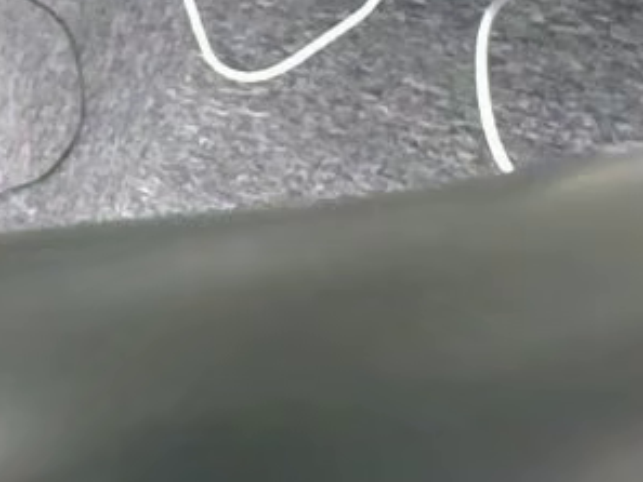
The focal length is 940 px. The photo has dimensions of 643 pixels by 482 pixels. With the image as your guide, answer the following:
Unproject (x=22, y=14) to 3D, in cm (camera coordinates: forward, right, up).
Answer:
(100.9, -32.5, 24.7)

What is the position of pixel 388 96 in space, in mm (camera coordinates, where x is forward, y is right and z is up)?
(728, 52, 112)

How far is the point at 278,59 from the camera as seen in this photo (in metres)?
0.797

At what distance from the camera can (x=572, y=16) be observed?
25.64 inches

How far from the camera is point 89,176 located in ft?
2.964

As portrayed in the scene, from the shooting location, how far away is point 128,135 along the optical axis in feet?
2.899

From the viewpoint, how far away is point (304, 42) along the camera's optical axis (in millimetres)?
785

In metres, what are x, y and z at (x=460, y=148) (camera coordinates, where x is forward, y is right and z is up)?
(0.686, 0.101, 0.068)

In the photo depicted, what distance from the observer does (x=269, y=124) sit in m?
0.789

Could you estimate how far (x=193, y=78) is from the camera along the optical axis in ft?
2.785

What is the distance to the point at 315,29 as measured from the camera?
30.77 inches

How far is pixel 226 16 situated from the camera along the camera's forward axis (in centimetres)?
83.8
